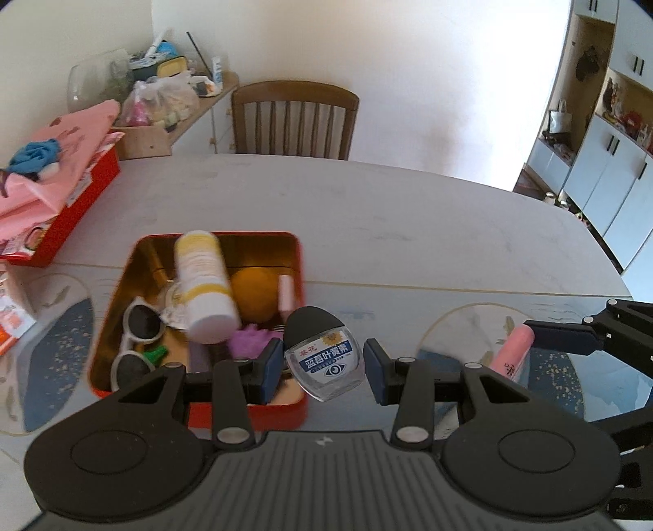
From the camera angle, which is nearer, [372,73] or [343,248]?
[343,248]

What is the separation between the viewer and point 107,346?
0.22 metres

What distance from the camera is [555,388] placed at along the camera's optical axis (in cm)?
26.5

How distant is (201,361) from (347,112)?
97.7 centimetres

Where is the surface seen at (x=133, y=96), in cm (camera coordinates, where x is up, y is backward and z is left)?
(38.6, -48.9, 41.4)

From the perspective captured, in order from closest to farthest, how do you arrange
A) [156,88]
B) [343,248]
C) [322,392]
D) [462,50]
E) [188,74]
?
[322,392] → [343,248] → [156,88] → [188,74] → [462,50]

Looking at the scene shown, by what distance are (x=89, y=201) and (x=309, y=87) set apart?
812mm

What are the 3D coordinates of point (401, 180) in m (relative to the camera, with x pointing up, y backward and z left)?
(0.168, -0.527, -0.144)

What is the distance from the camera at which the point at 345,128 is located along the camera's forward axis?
1008mm

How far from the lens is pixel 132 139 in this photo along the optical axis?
0.52 metres

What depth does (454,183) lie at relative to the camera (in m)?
0.55

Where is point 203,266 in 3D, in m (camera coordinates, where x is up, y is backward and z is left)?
(0.005, -0.249, 0.103)

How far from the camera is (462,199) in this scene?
0.51 meters

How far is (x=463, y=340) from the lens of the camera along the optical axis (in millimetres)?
310

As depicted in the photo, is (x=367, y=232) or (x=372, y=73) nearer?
(x=367, y=232)

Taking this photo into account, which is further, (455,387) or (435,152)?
(435,152)

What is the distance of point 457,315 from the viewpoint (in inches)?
13.15

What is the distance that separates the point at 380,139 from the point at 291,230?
0.92 meters

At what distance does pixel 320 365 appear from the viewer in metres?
0.15

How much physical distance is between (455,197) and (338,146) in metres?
0.68

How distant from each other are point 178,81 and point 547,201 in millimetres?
2640

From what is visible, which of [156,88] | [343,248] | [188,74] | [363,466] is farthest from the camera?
[188,74]

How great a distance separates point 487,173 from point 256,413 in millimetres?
1417
